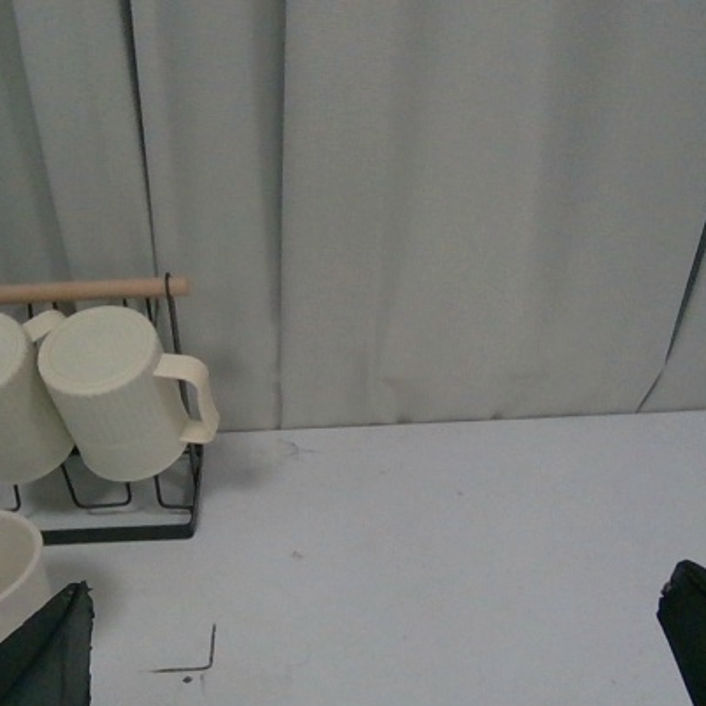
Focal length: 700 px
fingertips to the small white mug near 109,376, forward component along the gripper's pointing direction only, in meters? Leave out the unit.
0.301
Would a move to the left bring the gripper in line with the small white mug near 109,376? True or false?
true
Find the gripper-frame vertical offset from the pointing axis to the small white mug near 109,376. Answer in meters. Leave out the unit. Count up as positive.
-0.112
